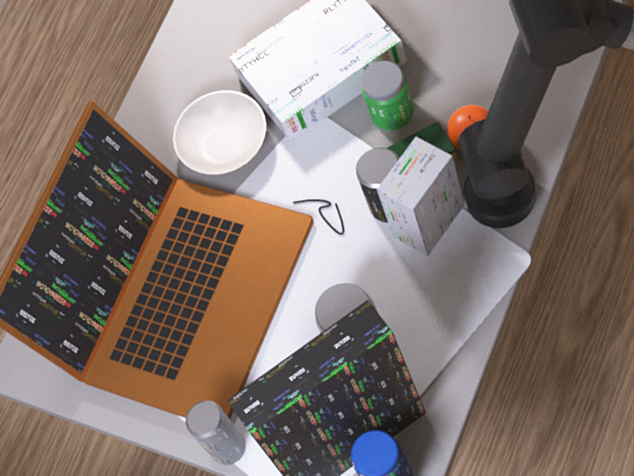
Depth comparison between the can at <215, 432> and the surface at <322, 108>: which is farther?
surface at <322, 108>

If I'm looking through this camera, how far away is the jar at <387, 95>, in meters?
2.16

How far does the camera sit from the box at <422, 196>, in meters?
2.01

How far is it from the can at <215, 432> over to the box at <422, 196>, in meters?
0.43

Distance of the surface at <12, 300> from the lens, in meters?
2.04

